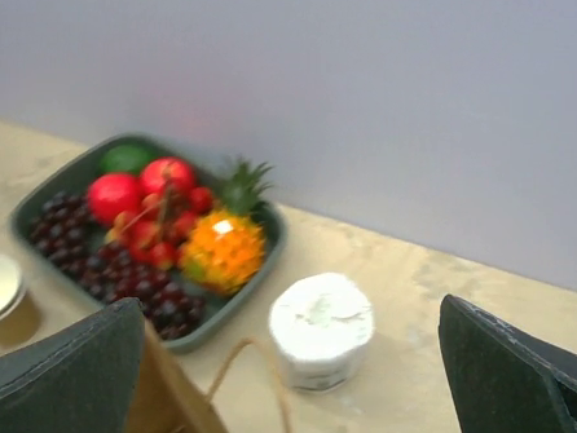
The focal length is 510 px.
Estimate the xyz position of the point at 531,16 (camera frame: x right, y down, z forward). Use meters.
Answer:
(0.221, -0.182, 0.467)

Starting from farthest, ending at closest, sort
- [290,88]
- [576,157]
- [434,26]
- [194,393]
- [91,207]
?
[91,207]
[290,88]
[576,157]
[434,26]
[194,393]

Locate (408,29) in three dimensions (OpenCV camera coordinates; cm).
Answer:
(12.1, -18.9, 52.3)

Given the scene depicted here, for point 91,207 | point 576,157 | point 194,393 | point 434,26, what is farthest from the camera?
point 91,207

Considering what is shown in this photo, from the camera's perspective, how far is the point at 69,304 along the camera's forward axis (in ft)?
2.244

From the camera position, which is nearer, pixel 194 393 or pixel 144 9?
pixel 194 393

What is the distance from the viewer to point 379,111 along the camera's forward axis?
1.985ft

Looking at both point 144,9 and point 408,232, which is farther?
point 408,232

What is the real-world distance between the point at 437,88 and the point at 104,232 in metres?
0.495

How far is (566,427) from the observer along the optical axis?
77 mm

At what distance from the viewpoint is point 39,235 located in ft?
2.291

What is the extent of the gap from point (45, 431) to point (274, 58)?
0.569 metres

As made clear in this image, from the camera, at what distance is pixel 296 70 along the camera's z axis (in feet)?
2.004

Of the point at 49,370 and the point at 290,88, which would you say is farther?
the point at 290,88

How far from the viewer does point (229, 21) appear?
0.601 m

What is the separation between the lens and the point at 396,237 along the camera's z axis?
0.745 m

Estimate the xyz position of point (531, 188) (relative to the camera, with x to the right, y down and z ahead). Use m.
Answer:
(0.286, -0.033, 0.596)

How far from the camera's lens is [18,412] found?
0.264 ft

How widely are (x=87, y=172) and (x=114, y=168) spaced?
0.051 meters

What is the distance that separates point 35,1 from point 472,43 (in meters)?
0.567

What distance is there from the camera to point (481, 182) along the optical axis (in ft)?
2.030

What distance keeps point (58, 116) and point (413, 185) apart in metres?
0.593

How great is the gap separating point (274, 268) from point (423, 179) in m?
0.236
